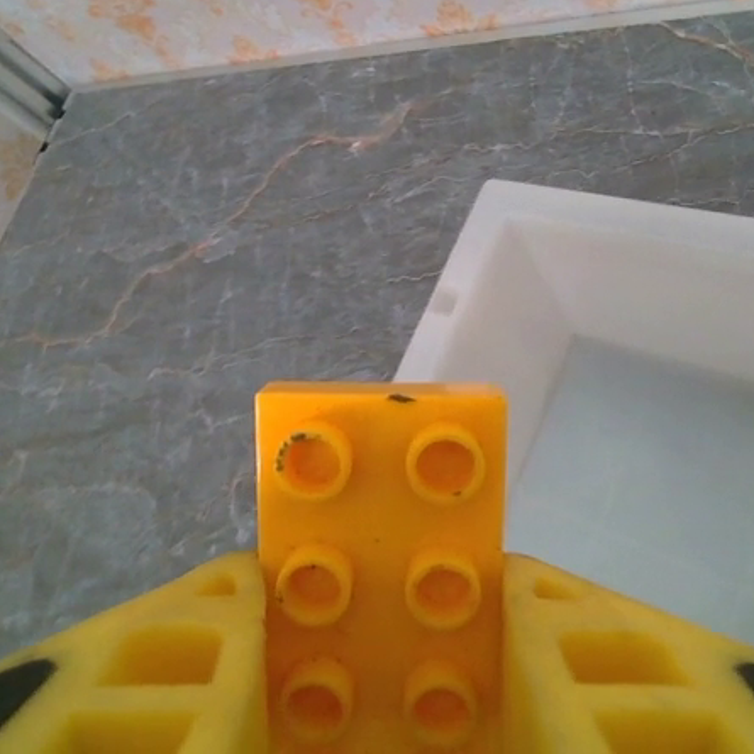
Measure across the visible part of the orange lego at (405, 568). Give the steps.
Real span ~ 2.9 cm
Endpoints: (263, 568), (502, 568)
Apparent span = 502 - 263 = 239 px
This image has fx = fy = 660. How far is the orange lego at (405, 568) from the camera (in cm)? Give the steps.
Distance = focal length * real span / apparent span = 660 * 2.9 / 239 = 8.0 cm
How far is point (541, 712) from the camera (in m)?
0.06
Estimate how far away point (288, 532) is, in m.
0.08
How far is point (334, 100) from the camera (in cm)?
33.2
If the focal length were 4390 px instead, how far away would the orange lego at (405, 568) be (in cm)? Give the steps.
Distance = focal length * real span / apparent span = 4390 * 2.9 / 239 = 53.3 cm
